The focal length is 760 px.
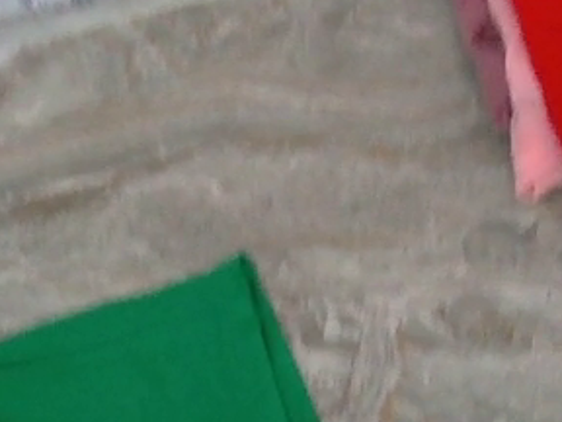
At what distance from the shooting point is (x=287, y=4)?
41.8 cm

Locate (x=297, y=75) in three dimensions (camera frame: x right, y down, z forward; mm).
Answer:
(9, -69, 392)

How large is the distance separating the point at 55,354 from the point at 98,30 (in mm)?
196

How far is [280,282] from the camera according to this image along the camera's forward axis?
33.5 centimetres

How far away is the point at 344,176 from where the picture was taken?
35.5 centimetres

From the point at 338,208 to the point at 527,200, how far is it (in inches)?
3.28

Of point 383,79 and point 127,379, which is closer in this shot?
point 127,379

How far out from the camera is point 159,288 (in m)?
0.348

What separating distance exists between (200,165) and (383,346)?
0.132m

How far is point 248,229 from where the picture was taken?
0.352m

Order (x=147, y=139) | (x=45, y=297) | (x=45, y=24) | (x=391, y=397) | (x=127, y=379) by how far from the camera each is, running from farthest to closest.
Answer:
(x=45, y=24) → (x=147, y=139) → (x=45, y=297) → (x=127, y=379) → (x=391, y=397)

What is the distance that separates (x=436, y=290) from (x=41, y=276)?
18.6 centimetres

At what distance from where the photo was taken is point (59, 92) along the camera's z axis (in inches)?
16.73

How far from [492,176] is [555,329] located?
75 millimetres

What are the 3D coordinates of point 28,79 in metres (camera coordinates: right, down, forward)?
(-0.142, -0.074, 0.436)

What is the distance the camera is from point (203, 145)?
383 mm

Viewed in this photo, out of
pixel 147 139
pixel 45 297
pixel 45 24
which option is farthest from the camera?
pixel 45 24

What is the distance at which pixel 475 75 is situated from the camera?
366 millimetres

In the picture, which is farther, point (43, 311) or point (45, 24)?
point (45, 24)

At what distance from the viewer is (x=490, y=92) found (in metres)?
0.334

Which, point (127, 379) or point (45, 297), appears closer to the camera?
point (127, 379)

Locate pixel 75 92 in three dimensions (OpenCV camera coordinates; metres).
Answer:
(-0.112, -0.064, 0.422)

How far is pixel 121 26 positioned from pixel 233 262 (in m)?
0.174
